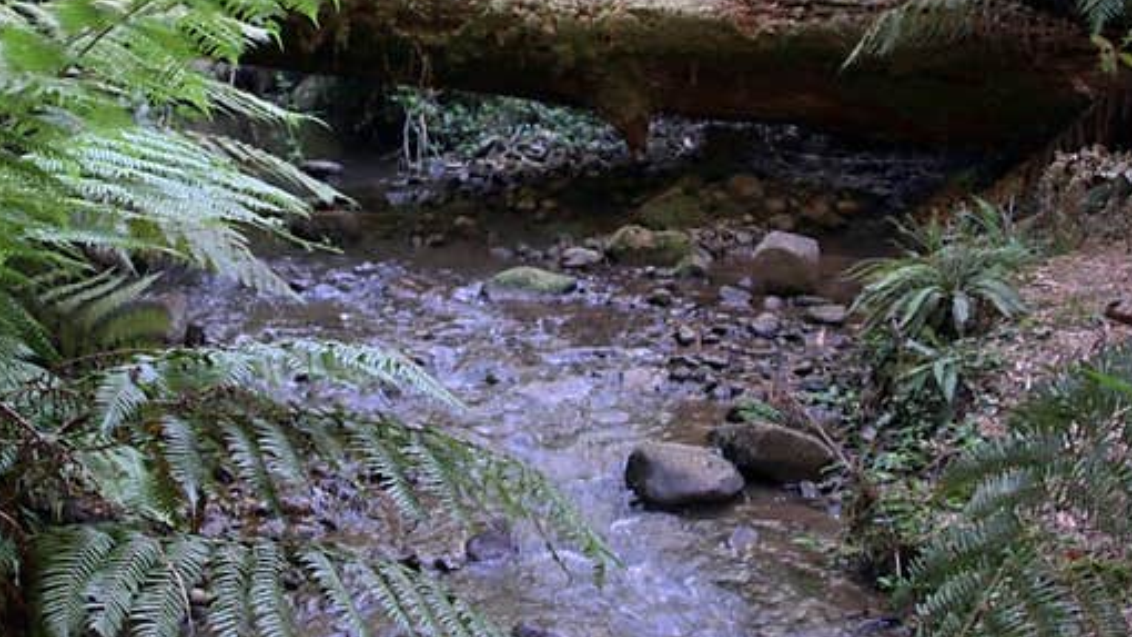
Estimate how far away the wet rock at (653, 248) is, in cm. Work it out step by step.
Edges: (604, 245), (691, 247)
Physical size ~ 35.3 cm
Apparent size = sqrt((691 - 604)**2 + (247 - 245)**2) = 87 px
Focal length ~ 1410 px
Distance = focal length * physical size / apparent size = 1410 * 35.3 / 87 = 572.1 cm
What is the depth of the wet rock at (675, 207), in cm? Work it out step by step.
Edges: (634, 213), (708, 217)
Physical size ~ 31.6 cm
Apparent size = sqrt((708 - 634)**2 + (217 - 213)**2) = 74 px
Distance = focal length * physical size / apparent size = 1410 * 31.6 / 74 = 602.1 cm
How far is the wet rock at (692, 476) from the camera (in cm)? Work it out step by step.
Edges: (624, 479), (744, 480)
Physical size ~ 31.4 cm
Apparent size = sqrt((744 - 624)**2 + (480 - 479)**2) = 120 px
Distance = focal length * physical size / apparent size = 1410 * 31.4 / 120 = 368.9 cm
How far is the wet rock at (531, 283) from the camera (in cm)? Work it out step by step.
Edges: (487, 280), (577, 286)
Physical size ~ 34.6 cm
Apparent size = sqrt((577 - 487)**2 + (286 - 280)**2) = 90 px
Distance = focal length * physical size / apparent size = 1410 * 34.6 / 90 = 542.1 cm
